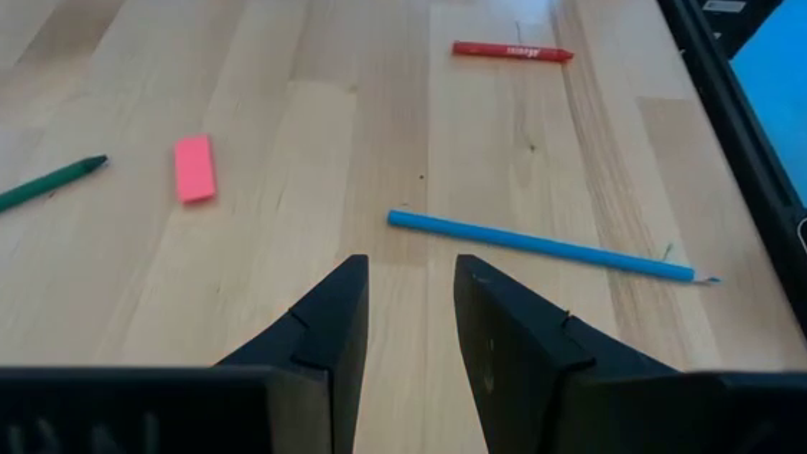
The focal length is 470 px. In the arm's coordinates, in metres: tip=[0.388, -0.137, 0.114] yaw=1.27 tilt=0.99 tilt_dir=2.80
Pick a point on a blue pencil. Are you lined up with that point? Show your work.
Blue pencil: at (539, 247)
Where the gripper would land, going straight down: (380, 402)
Gap right in the image: about 0.084 m
Gap up in the image: about 0.076 m
Image right, in the arm's axes = (cos(yaw), sin(yaw)) = (cos(1.27), sin(1.27)) = (0.296, 0.955)
Image up, in the arm's axes = (-sin(yaw), cos(yaw)) = (-0.955, 0.296)
Move = gap right * image right + gap up * image up = 0.084 * (0.296, 0.955) + 0.076 * (-0.955, 0.296) = (-0.048, 0.103) m
Goal = tip + move = (0.388, -0.137) + (-0.048, 0.103) = (0.340, -0.034) m
Distance to move = sqrt((-0.048)^2 + 0.103^2) = 0.114 m
Lined up (within 0.02 m)? 0.114 >= 0.02, so no
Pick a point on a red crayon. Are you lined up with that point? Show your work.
Red crayon: at (511, 51)
Where the gripper would land, going straight down: (380, 402)
Gap right in the image: about 0.095 m
Gap up in the image: about 0.233 m
Image right, in the arm's axes = (cos(yaw), sin(yaw)) = (cos(1.27), sin(1.27)) = (0.296, 0.955)
Image up, in the arm's axes = (-sin(yaw), cos(yaw)) = (-0.955, 0.296)
Move = gap right * image right + gap up * image up = 0.095 * (0.296, 0.955) + 0.233 * (-0.955, 0.296) = (-0.194, 0.160) m
Goal = tip + move = (0.388, -0.137) + (-0.194, 0.160) = (0.194, 0.023) m
Distance to move = sqrt((-0.194)^2 + 0.160^2) = 0.251 m
Lined up (within 0.02 m)? 0.251 >= 0.02, so no
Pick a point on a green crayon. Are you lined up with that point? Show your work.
Green crayon: at (17, 196)
Where the gripper would land, going straight down: (380, 402)
Gap right in the image: about -0.199 m
Gap up in the image: about 0.103 m
Image right, in the arm's axes = (cos(yaw), sin(yaw)) = (cos(1.27), sin(1.27)) = (0.296, 0.955)
Image up, in the arm's axes = (-sin(yaw), cos(yaw)) = (-0.955, 0.296)
Move = gap right * image right + gap up * image up = -0.199 * (0.296, 0.955) + 0.103 * (-0.955, 0.296) = (-0.157, -0.160) m
Goal = tip + move = (0.388, -0.137) + (-0.157, -0.160) = (0.231, -0.297) m
Distance to move = sqrt((-0.157)^2 + (-0.160)^2) = 0.224 m
Lined up (within 0.02 m)? 0.224 >= 0.02, so no
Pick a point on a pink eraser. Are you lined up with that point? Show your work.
Pink eraser: at (196, 168)
Where the gripper would land, going straight down: (380, 402)
Gap right in the image: about -0.105 m
Gap up in the image: about 0.123 m
Image right, in the arm's axes = (cos(yaw), sin(yaw)) = (cos(1.27), sin(1.27)) = (0.296, 0.955)
Image up, in the arm's axes = (-sin(yaw), cos(yaw)) = (-0.955, 0.296)
Move = gap right * image right + gap up * image up = -0.105 * (0.296, 0.955) + 0.123 * (-0.955, 0.296) = (-0.149, -0.064) m
Goal = tip + move = (0.388, -0.137) + (-0.149, -0.064) = (0.239, -0.201) m
Distance to move = sqrt((-0.149)^2 + (-0.064)^2) = 0.162 m
Lined up (within 0.02 m)? 0.162 >= 0.02, so no
